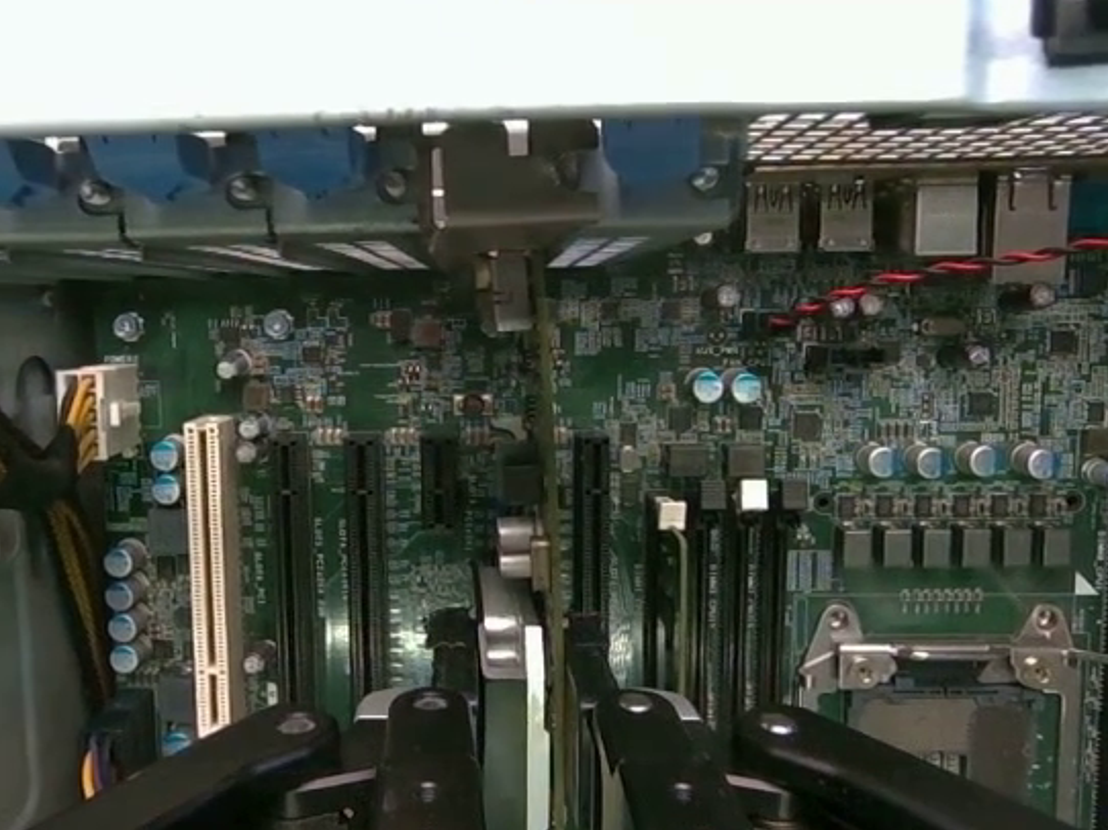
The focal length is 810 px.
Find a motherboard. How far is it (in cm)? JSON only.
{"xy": [835, 508], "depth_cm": 21.6}
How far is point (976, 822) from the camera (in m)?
0.081
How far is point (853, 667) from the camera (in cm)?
21.6
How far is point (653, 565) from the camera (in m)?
0.216
